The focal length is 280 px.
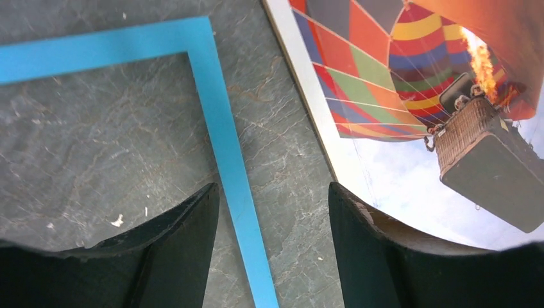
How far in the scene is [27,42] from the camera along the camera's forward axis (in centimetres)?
18.4

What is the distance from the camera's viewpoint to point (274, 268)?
26.1 cm

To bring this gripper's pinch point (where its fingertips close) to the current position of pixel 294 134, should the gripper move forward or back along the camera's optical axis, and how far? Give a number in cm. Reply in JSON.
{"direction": "forward", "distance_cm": 9.2}

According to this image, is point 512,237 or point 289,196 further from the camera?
point 512,237

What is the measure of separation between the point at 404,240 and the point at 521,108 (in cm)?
32.4

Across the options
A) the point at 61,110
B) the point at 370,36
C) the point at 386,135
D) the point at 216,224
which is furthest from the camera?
the point at 386,135

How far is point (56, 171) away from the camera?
0.665 ft

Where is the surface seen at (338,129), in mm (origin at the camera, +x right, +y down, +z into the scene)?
(55, -22, 244)

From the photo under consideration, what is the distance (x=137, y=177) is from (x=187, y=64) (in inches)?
3.79

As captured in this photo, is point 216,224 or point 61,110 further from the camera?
point 61,110

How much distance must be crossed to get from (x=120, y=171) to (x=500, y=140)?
1.214 ft

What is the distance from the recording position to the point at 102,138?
0.676 feet

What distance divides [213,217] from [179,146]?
0.106 meters

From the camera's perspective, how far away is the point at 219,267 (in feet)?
0.811

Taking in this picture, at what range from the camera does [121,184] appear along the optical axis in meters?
0.215

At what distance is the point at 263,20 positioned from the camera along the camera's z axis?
21.8 cm

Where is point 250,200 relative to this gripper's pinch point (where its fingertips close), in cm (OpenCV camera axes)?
(-1.8, 1.7, 6.9)

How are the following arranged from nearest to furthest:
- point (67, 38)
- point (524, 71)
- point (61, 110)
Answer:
point (67, 38)
point (61, 110)
point (524, 71)

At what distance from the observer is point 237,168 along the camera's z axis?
211 mm

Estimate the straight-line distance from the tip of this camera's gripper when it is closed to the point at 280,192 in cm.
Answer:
10.0

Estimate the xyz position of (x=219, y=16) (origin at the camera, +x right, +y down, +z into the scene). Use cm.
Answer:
(-4.3, -10.5, 21.0)

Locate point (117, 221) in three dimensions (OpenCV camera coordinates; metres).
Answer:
(-0.127, 0.053, 0.219)

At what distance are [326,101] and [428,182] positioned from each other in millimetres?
140

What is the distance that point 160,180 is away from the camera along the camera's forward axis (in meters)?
0.222

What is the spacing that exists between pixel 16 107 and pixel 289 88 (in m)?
0.196

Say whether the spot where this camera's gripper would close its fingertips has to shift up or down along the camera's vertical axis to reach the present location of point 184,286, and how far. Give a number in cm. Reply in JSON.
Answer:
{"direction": "down", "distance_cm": 2.5}
